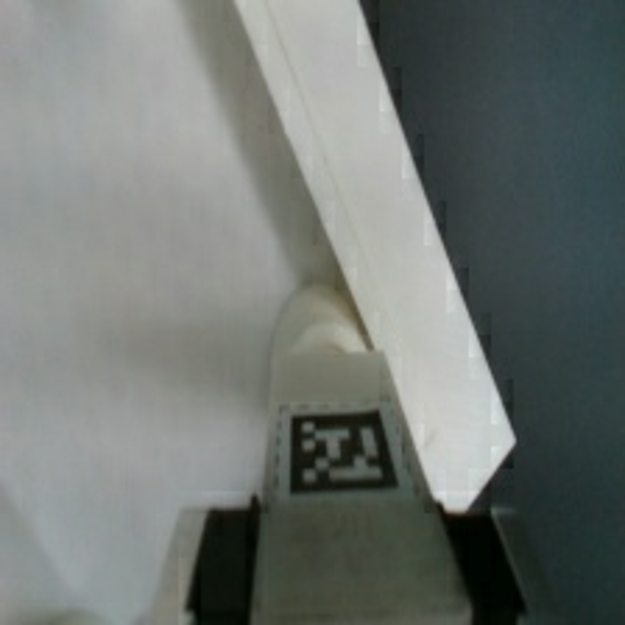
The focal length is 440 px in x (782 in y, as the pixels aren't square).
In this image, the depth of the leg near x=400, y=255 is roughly 13 centimeters.
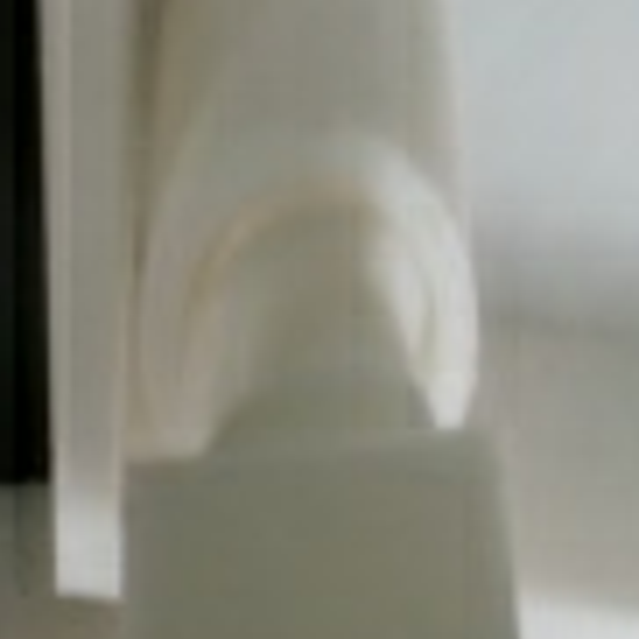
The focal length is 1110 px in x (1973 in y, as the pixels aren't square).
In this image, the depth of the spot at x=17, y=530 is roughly 16 centimeters.
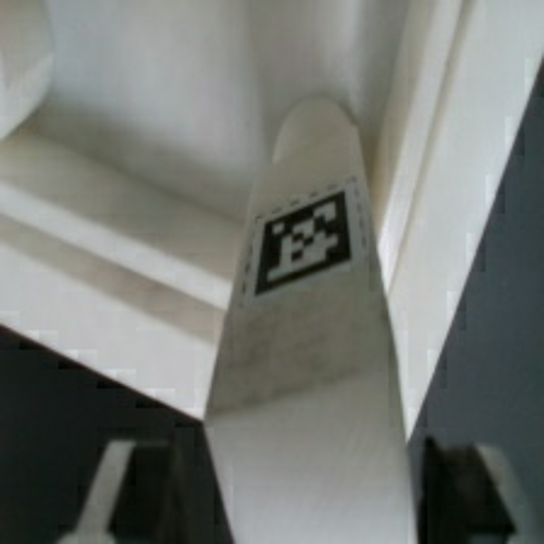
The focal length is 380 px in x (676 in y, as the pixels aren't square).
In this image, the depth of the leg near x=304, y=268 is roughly 8 centimeters.
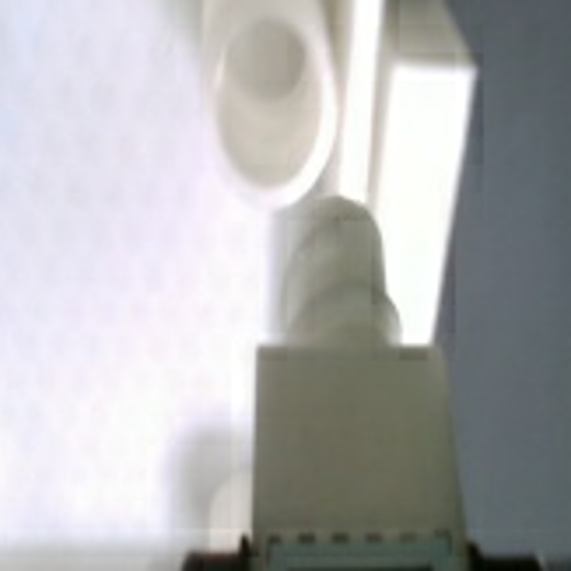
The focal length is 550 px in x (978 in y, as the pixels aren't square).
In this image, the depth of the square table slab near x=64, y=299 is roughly 18 centimeters.
